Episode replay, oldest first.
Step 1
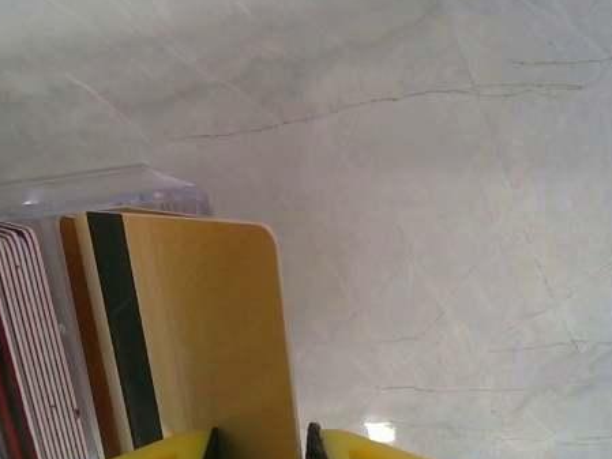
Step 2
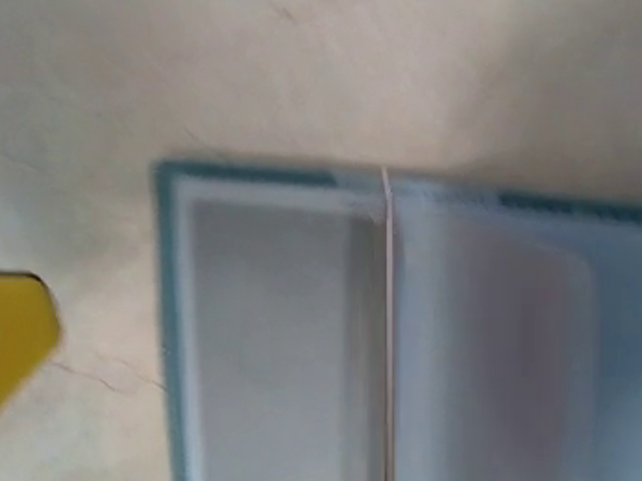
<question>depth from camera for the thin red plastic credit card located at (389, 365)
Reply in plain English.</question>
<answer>6 inches.</answer>
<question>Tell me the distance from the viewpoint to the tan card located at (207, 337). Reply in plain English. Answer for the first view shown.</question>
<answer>The depth is 3 inches.</answer>
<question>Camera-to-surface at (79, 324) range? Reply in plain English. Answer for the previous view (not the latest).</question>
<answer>4 inches or so.</answer>
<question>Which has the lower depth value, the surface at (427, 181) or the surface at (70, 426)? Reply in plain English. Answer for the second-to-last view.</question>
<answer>The surface at (70, 426), it seems.</answer>
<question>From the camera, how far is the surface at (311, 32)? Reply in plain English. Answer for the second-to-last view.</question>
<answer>I'd say 6 inches.</answer>
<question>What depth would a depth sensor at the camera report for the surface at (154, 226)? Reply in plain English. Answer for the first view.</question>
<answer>It's 3 inches away.</answer>
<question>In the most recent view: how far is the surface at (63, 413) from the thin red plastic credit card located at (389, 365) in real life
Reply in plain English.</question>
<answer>About 6 inches.</answer>
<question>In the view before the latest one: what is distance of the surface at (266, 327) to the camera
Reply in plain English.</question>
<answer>Approximately 3 inches.</answer>
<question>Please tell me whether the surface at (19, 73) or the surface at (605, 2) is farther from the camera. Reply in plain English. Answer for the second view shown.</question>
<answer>The surface at (19, 73) is the farther one.</answer>
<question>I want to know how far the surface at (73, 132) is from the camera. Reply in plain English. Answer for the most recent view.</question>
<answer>Its depth is about 9 inches.</answer>
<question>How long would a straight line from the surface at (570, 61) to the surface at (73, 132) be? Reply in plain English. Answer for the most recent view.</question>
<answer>6 inches or so.</answer>
